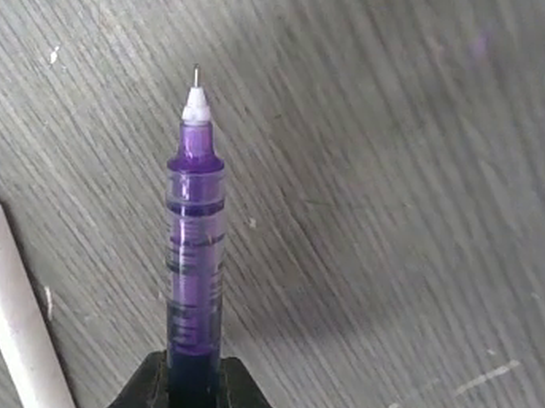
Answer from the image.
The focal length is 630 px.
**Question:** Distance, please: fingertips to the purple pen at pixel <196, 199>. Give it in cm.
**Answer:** 6.0cm in a straight line.

